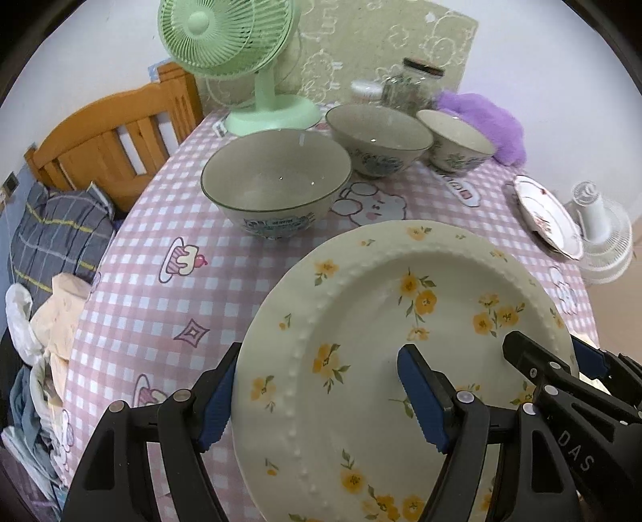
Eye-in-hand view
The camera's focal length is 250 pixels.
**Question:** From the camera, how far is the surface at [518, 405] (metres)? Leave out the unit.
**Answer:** 0.101

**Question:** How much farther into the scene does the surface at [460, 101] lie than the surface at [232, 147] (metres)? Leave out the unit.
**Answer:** 0.128

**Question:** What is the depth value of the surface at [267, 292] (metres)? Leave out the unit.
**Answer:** 0.206

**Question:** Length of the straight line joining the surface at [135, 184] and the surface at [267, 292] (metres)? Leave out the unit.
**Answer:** 0.743

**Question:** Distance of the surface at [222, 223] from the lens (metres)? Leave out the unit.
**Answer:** 0.240

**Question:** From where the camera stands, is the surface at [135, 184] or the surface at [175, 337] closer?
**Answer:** surface at [175, 337]

